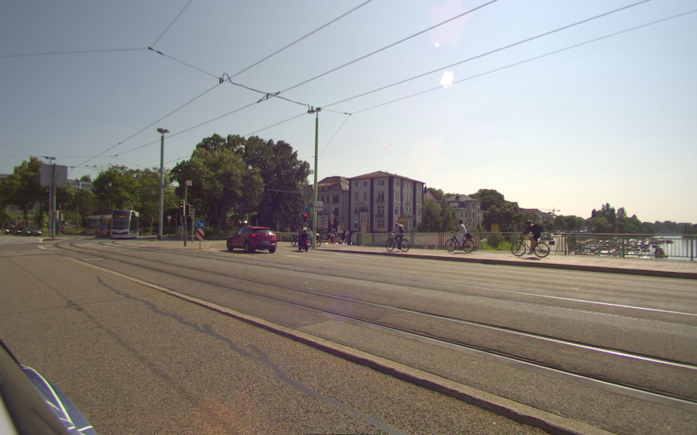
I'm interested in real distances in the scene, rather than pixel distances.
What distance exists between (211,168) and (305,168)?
24.4 metres

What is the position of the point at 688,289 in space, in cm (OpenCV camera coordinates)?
(839, 172, 881)

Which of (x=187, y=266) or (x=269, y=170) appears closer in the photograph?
(x=187, y=266)

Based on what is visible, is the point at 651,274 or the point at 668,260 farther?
the point at 668,260

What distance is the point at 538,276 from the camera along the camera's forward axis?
36.7 feet

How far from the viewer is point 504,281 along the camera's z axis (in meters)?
8.95

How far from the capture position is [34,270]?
11.8 m

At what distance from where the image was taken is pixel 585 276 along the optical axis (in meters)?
11.2

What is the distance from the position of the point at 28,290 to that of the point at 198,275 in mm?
3668

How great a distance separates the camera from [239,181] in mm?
51318

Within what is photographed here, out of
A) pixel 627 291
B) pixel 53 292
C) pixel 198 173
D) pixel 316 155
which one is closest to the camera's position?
pixel 53 292

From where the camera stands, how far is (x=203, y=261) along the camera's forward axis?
14661mm

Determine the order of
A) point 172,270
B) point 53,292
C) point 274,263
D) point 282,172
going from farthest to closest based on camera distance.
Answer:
point 282,172, point 274,263, point 172,270, point 53,292

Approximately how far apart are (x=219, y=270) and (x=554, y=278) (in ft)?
33.0

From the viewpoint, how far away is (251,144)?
75.0m

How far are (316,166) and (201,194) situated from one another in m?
31.8

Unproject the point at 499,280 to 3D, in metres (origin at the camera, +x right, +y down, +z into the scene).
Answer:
(4.42, 1.75, 10.24)

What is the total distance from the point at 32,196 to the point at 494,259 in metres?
75.7

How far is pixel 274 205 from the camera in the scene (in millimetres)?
78575

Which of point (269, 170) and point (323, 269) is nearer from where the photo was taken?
point (323, 269)

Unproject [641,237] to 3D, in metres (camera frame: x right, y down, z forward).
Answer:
(13.61, 0.94, 16.52)

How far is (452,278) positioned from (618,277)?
19.4 ft

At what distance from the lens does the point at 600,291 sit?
754 centimetres
